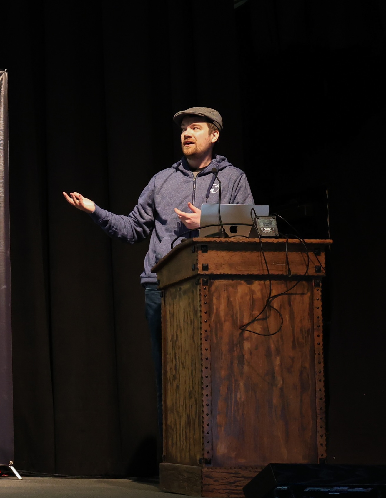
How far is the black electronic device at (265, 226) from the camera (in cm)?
817.6
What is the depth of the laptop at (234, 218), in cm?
824.0
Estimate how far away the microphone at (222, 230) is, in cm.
821.4
